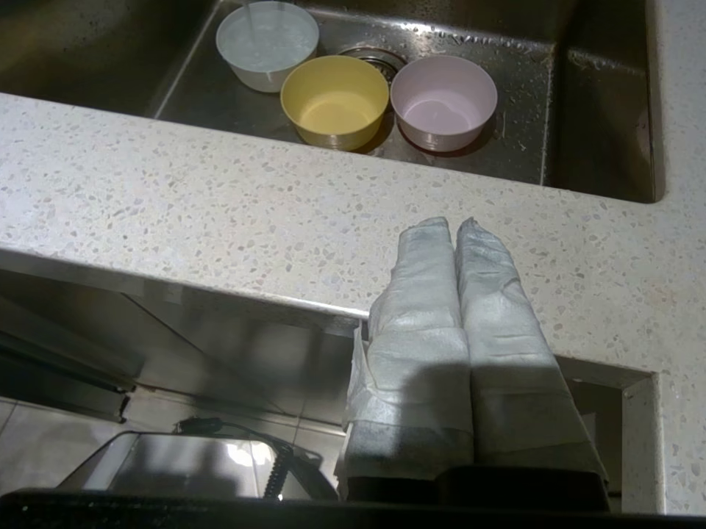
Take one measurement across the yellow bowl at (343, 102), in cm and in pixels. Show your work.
Physical size: about 10.9 cm
Opposite edges: (281, 92), (384, 110)
Apparent size = sqrt((384 - 281)^2 + (110 - 92)^2) = 105 px
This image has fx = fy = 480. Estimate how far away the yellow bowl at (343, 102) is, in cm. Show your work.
Depth = focal length * physical size / apparent size = 480 * 10.9 / 105 = 49.8 cm
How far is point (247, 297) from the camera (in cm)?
21.0
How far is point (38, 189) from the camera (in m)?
0.228
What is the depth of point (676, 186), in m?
0.253
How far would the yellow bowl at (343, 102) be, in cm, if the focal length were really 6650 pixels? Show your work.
Depth = focal length * physical size / apparent size = 6650 * 10.9 / 105 = 690.3 cm
